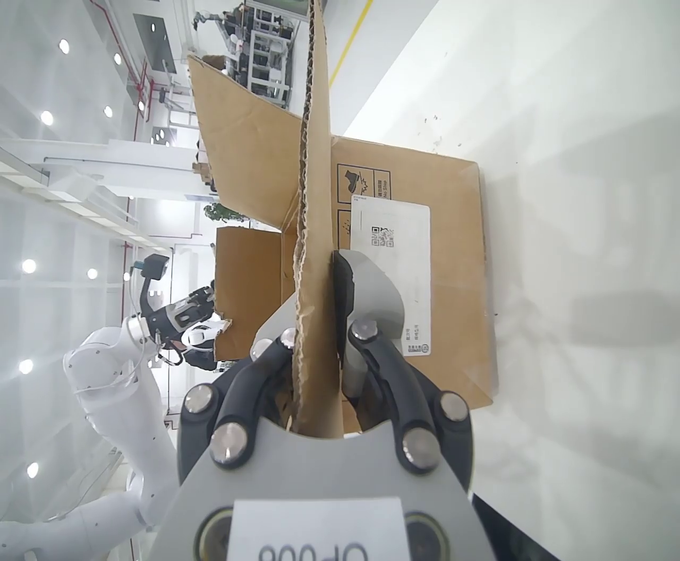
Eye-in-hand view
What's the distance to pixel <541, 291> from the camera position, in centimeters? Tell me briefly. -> Measured from the camera, pixel <541, 291> is 19.5 cm away.
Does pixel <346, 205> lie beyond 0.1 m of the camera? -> yes
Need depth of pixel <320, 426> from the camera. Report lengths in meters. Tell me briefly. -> The camera sees pixel <320, 426> at a depth of 0.092 m.
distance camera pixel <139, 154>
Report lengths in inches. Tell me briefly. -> The distance between the lens and pixel <139, 154> is 188.3 in.
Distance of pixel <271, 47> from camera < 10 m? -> yes
